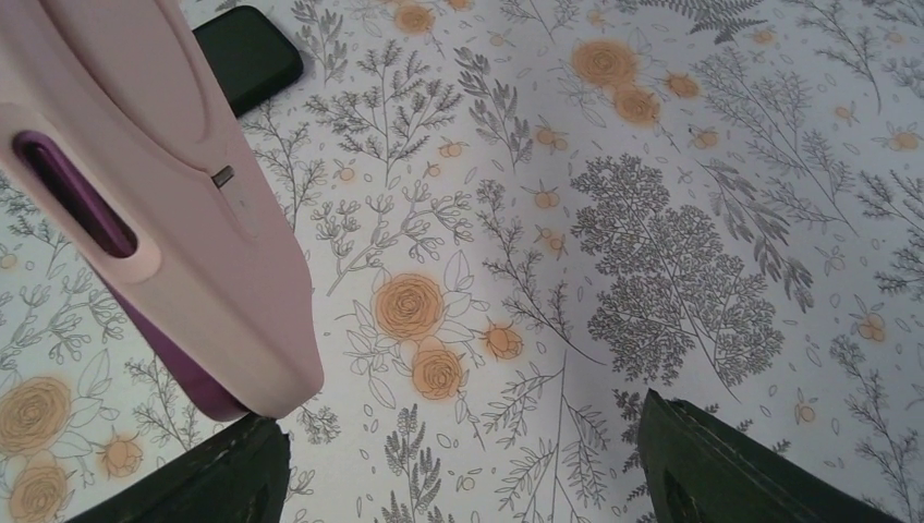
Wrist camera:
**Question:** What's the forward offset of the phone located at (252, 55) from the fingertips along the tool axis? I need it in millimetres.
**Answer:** 274 mm

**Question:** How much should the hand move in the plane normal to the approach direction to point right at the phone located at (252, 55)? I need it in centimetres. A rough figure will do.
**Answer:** left by 15 cm and up by 7 cm

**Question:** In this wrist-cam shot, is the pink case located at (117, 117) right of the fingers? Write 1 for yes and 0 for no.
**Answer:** 0

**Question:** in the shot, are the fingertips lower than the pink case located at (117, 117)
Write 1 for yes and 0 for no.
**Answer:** 1

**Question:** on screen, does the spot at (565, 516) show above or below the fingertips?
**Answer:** below

